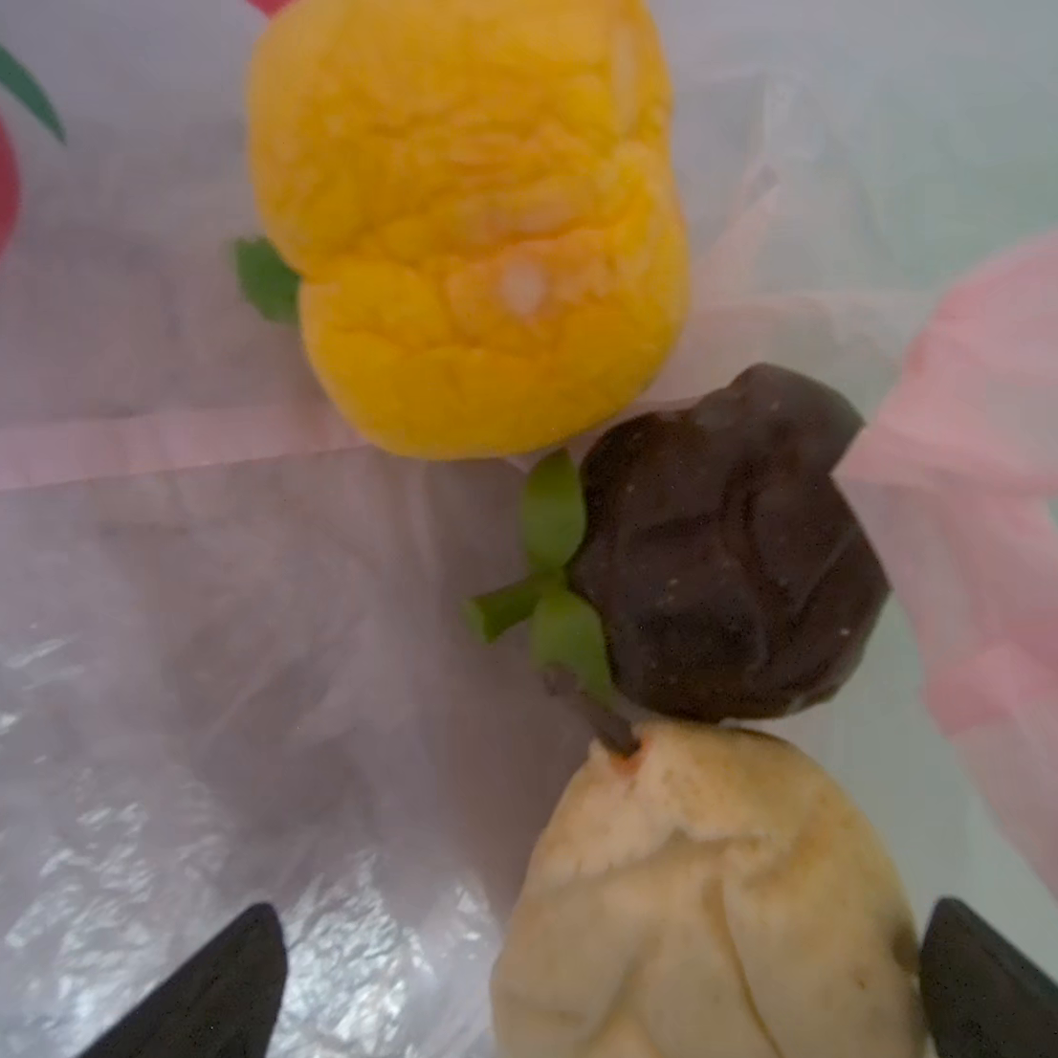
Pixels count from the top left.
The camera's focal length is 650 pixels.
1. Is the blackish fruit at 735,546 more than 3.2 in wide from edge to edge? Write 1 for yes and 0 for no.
0
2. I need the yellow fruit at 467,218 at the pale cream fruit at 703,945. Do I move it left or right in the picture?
Right.
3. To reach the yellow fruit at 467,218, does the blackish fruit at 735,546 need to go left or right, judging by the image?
Left.
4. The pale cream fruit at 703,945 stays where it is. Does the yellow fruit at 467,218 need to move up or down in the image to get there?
Down.
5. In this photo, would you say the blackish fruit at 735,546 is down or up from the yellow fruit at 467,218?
Down.
